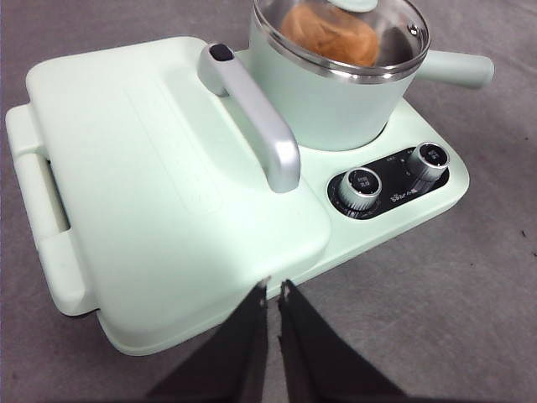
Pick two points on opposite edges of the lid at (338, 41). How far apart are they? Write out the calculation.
Physical size: about 13.6 cm
Opposite edges: (269, 41), (429, 41)
Size in pixels = 429 - 269 = 160 px
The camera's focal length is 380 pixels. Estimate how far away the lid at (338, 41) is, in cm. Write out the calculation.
Depth = focal length * physical size / size in pixels = 380 * 13.6 / 160 = 32.3 cm
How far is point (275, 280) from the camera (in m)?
0.27
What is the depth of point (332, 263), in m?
0.31
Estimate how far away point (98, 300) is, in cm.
23.1
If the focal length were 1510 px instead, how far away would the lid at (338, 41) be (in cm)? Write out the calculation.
Depth = focal length * physical size / size in pixels = 1510 * 13.6 / 160 = 128.3 cm
